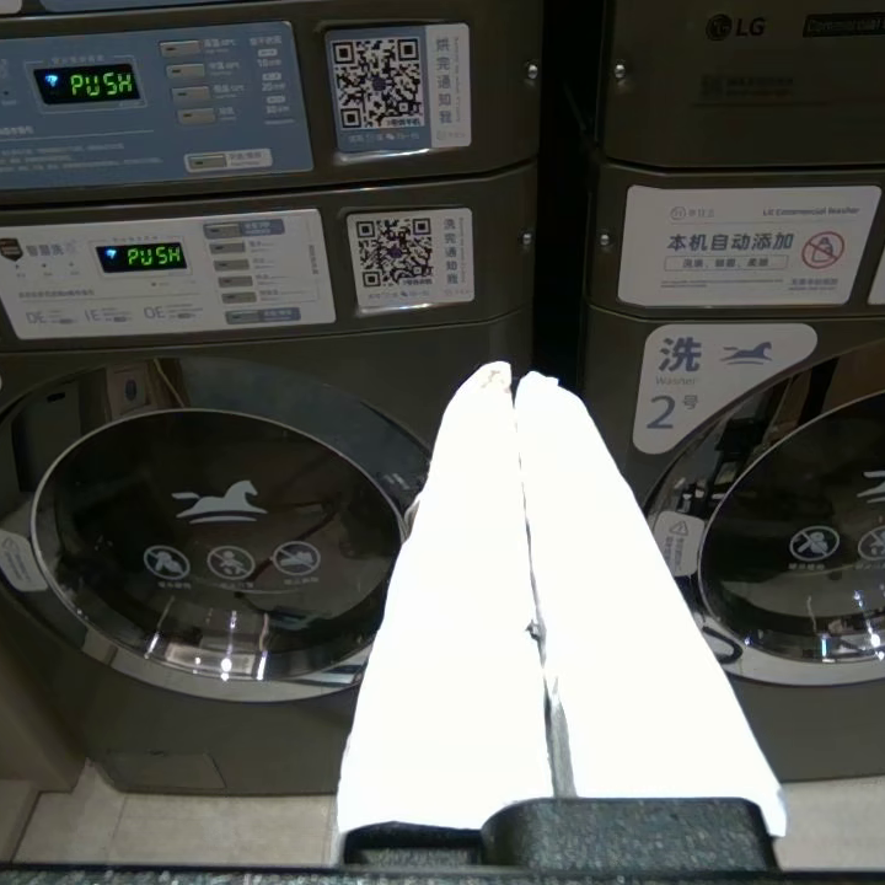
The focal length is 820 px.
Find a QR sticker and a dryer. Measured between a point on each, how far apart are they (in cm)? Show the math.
QR sticker: pixel (375, 63), depth ≈ 56.4 cm
Dryer: pixel (151, 278), depth ≈ 66.5 cm
Offset across the image ≈ 23.0 cm
Depth offset = 66.5 - 56.4 = 10.1 cm
Total distance = √(offset across the image² + depth offset²) = √(23.0² + 10.1²) = 25.1 cm
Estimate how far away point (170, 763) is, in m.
1.230
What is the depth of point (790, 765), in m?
1.209
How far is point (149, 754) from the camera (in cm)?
121.2
